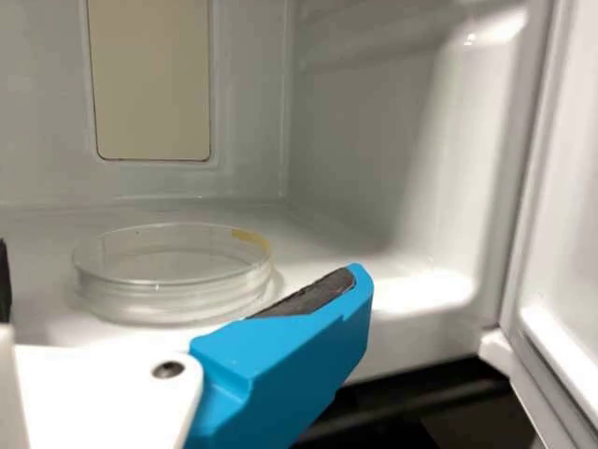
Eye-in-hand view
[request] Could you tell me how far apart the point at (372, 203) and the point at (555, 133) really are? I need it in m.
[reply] around 0.136 m
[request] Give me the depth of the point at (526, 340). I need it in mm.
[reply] around 192 mm
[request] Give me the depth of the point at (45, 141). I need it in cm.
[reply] around 36.0 cm
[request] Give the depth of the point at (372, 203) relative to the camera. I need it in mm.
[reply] around 305 mm
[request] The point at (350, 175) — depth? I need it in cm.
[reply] around 33.2 cm
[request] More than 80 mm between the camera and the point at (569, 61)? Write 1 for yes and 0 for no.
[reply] 1
